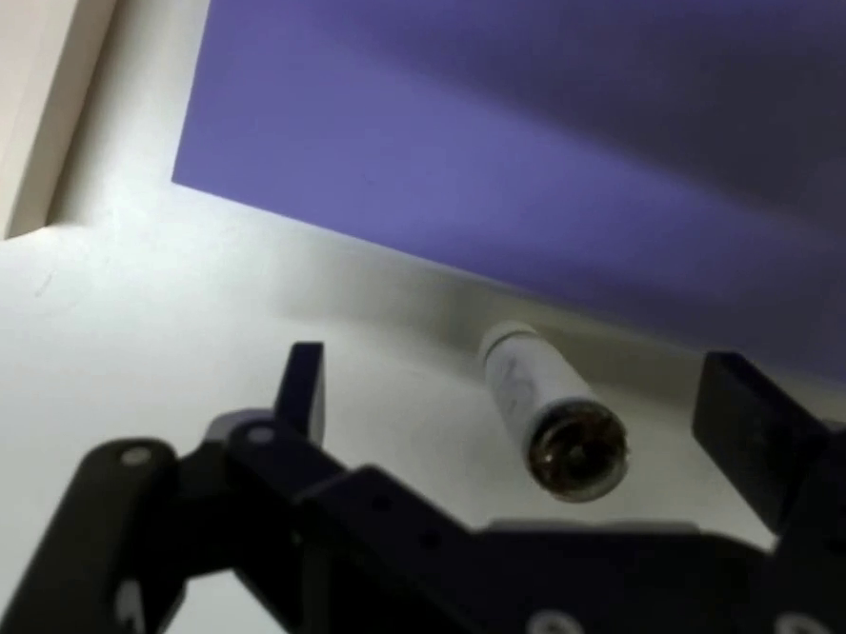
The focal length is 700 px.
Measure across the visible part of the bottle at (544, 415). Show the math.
Real span ≈ 2.3 cm
Edge pixels: (515, 442), (583, 380)
Span in the image = √((583 - 515)² + (442 - 380)²) = 92 px
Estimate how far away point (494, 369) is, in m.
0.204
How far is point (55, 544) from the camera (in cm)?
8.9
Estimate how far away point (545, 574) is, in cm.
8.1
